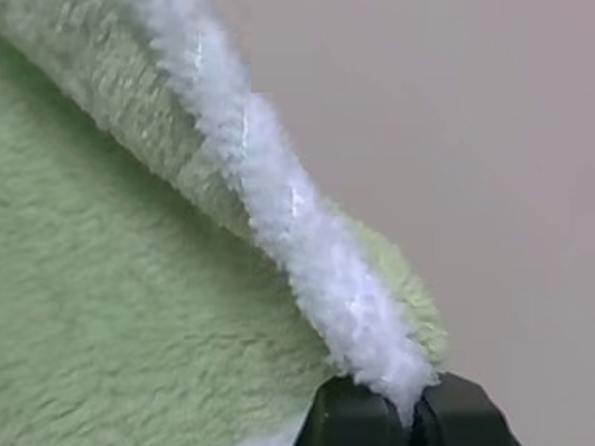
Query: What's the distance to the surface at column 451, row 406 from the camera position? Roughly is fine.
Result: 8 centimetres
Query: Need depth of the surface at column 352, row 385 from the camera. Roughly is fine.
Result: 8 centimetres
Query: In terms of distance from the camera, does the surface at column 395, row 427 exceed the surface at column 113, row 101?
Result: no
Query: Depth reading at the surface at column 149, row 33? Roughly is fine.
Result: 10 centimetres
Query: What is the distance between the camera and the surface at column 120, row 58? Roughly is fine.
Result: 10 centimetres
